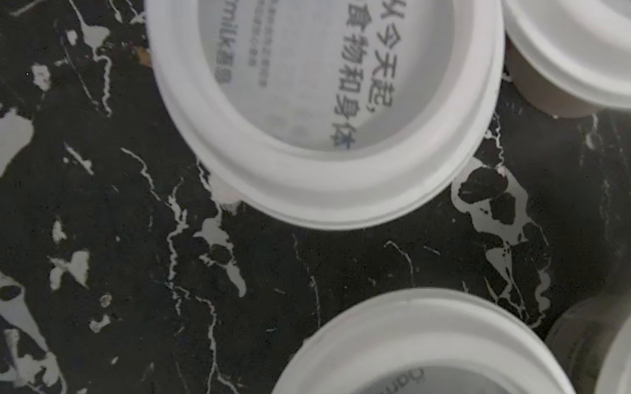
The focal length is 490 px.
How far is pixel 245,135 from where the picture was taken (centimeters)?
Roughly 9.8 centimeters.
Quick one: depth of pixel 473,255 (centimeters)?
Roughly 16.1 centimeters.
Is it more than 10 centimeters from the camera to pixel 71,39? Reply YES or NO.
YES.
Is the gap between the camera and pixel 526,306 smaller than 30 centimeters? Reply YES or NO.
YES.
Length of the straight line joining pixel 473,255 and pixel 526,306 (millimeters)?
Roughly 25 millimeters.
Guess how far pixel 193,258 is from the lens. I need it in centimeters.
Roughly 17.5 centimeters.
